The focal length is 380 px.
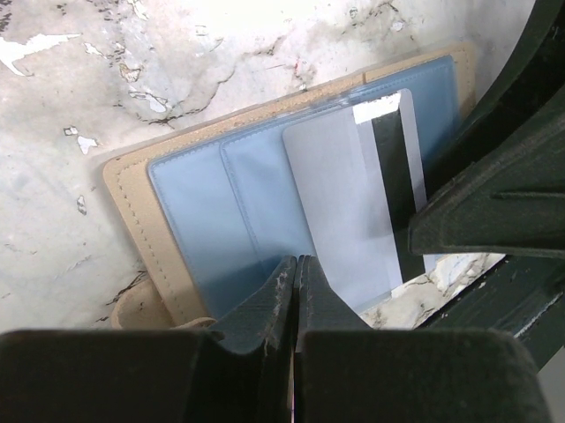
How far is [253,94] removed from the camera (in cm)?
13.5

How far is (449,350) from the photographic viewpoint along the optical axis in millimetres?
31

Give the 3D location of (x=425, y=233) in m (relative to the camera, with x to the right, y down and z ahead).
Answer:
(0.055, 0.008, 0.141)

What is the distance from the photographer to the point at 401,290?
193mm

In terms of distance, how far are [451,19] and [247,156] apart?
0.117m

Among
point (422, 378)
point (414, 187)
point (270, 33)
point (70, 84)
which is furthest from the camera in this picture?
point (414, 187)

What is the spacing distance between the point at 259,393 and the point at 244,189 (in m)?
0.091

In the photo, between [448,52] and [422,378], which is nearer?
[422,378]

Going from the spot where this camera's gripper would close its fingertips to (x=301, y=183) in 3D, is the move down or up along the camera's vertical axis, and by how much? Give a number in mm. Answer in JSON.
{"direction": "up", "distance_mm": 31}

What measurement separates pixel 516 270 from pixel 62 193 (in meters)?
0.257

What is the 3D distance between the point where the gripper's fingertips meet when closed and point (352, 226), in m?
0.028

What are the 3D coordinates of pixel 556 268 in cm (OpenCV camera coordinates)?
(20.4, 4.2, 26.4)

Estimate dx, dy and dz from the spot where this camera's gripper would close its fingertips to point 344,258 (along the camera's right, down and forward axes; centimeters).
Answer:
(1.9, -0.1, 1.1)

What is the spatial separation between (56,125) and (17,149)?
0.011m

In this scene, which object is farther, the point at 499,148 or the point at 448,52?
the point at 448,52

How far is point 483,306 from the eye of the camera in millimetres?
232

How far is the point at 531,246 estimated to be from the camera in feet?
0.442

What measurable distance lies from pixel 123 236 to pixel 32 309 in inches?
1.28

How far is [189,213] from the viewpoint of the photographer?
0.427 feet

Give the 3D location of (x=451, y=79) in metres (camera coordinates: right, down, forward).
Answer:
(0.077, -0.060, 0.168)

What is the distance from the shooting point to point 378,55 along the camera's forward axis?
15.4 cm

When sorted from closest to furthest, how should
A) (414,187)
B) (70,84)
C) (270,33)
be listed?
(70,84), (270,33), (414,187)

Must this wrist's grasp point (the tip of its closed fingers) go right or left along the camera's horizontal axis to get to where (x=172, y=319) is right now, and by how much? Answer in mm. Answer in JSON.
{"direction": "left", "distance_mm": 45}

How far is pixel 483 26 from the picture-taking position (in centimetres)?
17.8

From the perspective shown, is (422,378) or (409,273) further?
(409,273)

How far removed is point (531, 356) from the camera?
27.3 cm
